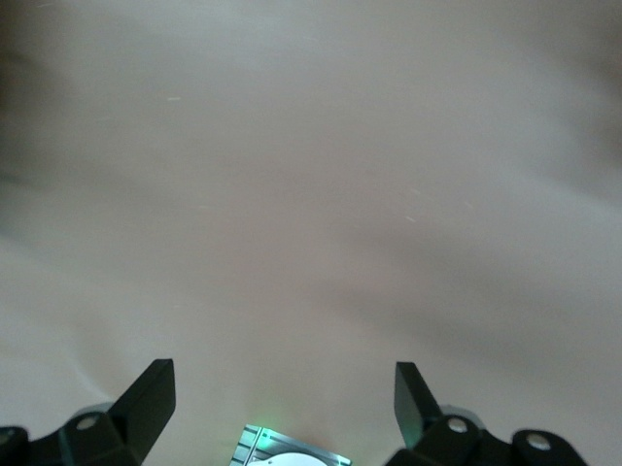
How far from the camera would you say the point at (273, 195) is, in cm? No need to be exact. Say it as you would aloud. fifty-two centimetres
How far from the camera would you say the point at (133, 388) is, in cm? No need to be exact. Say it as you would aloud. twelve centimetres
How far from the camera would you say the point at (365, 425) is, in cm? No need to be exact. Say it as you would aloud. sixty-three centimetres
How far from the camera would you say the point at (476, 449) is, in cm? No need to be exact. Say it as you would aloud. ten centimetres
